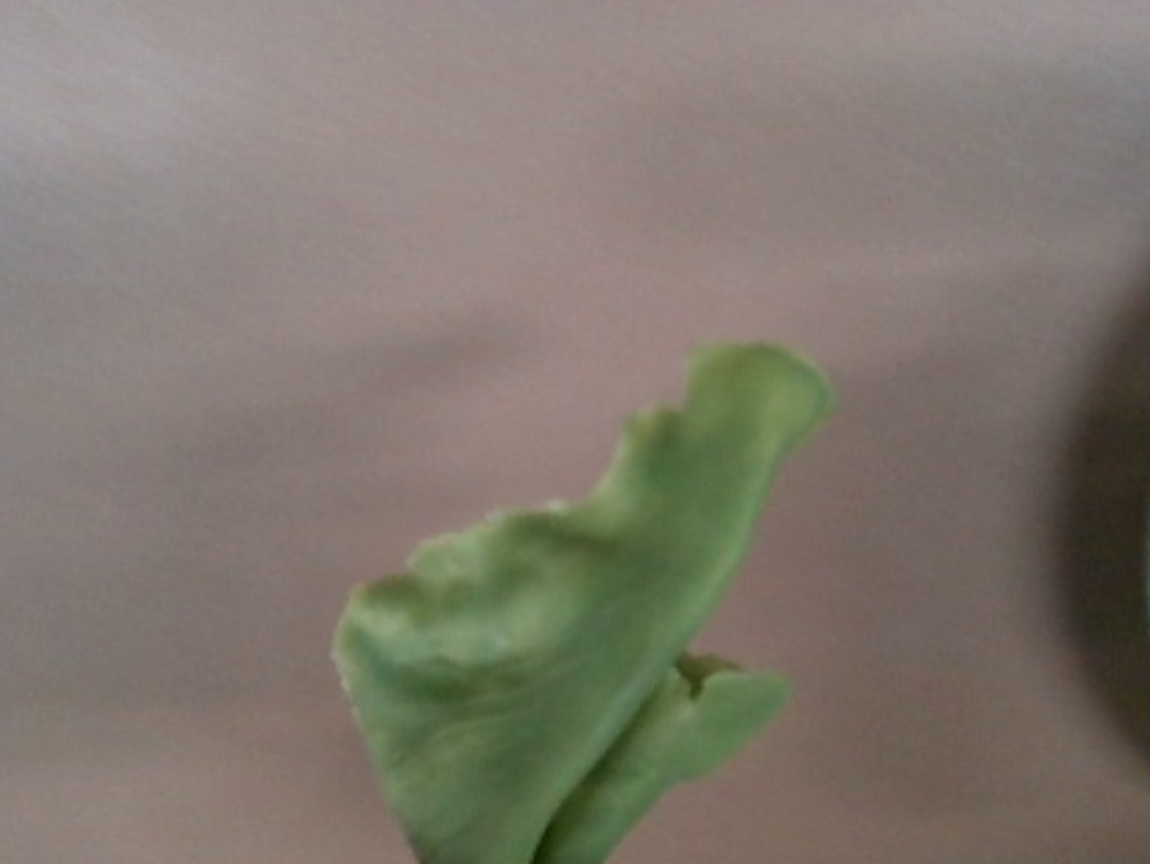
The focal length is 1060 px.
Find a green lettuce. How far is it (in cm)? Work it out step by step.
Location: (551, 652)
Edges: (539, 508), (718, 762)
Size in the image = √((718 - 539)² + (762 - 508)²) = 311 px
Real size ≈ 3.9 cm
Depth = focal length × real size / size in the image = 1060 × 3.9 / 311 = 13.3 cm
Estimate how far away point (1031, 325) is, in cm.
22.8
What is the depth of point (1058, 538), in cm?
24.4
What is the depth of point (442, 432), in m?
0.24
